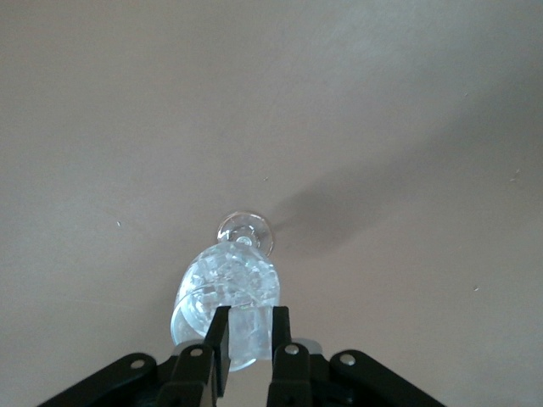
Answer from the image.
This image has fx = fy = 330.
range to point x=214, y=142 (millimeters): 377
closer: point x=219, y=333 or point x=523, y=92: point x=219, y=333
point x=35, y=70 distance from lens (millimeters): 363
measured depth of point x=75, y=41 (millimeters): 357
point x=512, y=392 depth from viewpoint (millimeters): 437
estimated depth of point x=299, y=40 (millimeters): 356
